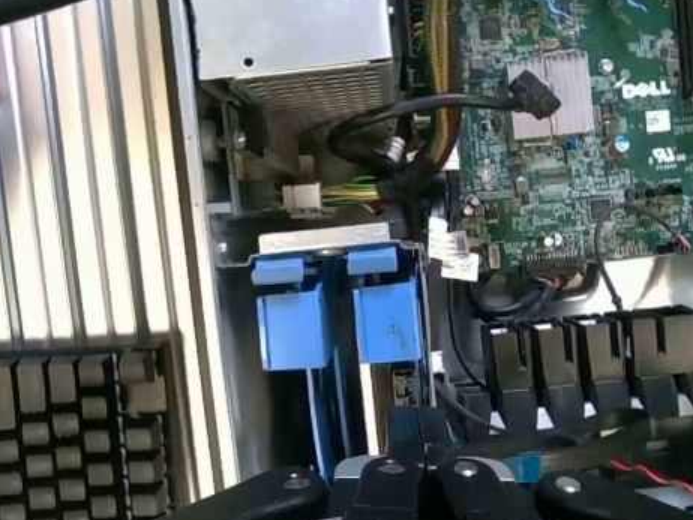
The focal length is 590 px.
The spot at <366, 143> sits 32.7 centimetres from the camera.
For the spot at <359, 219> versus the spot at <237, 60>, the deeper object is the spot at <359, 219>.
The range from the camera to the spot at <626, 456> is 24.3 centimetres.
The spot at <93, 131> is at a depth of 36.8 centimetres.
In the comparison between the spot at <254, 387> and the spot at <273, 265>, the closer to the camera is the spot at <273, 265>.
The segment joining the spot at <237, 60> and the spot at <93, 131> has a length of 21.7 centimetres.
